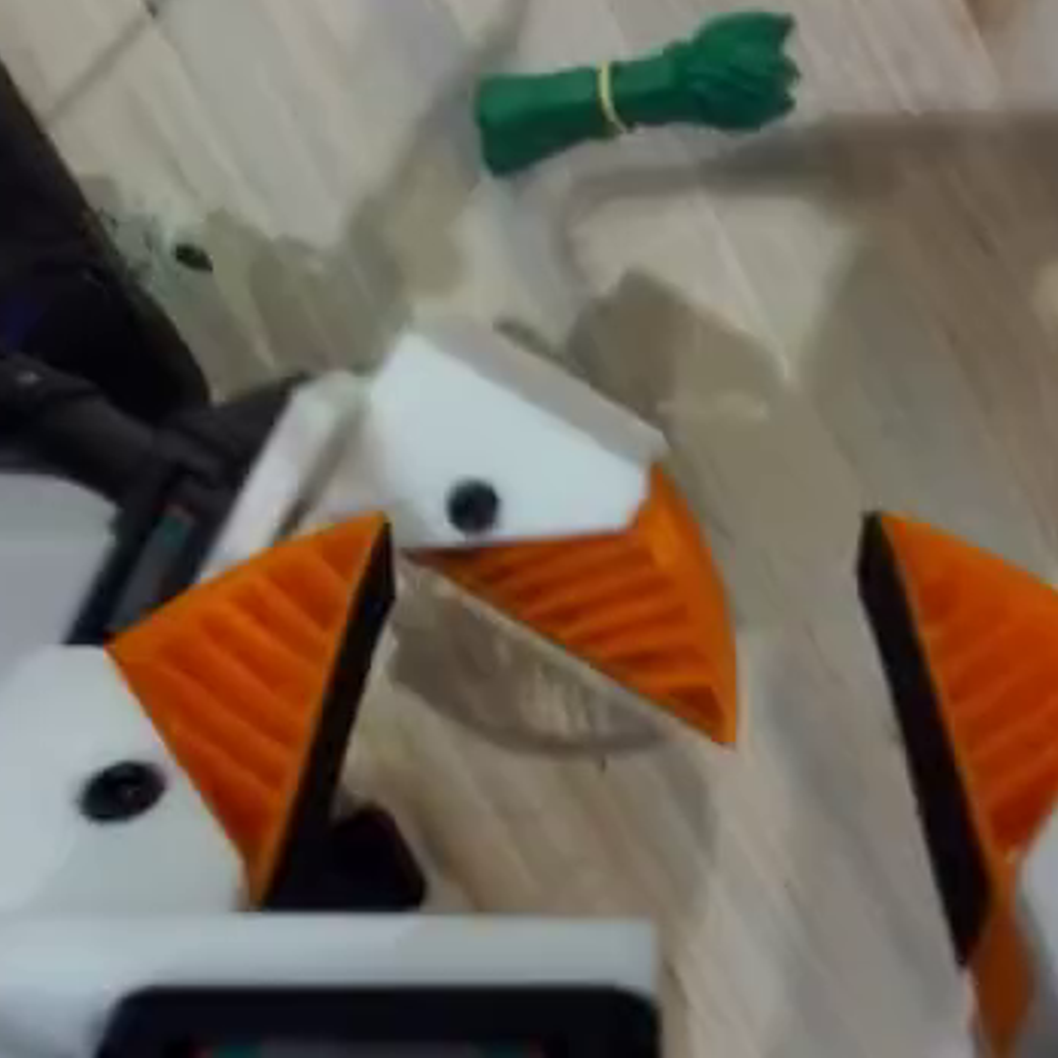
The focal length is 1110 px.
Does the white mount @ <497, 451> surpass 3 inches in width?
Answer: nope
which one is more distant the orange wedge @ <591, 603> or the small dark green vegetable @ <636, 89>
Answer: As for the orange wedge @ <591, 603> and the small dark green vegetable @ <636, 89>, the farther away is the small dark green vegetable.
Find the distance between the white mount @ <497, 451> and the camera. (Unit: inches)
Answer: The white mount @ <497, 451> is at a depth of 7.7 inches.
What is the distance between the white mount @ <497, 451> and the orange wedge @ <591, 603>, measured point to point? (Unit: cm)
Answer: The segment joining the white mount @ <497, 451> and the orange wedge @ <591, 603> has a length of 3.7 centimetres.
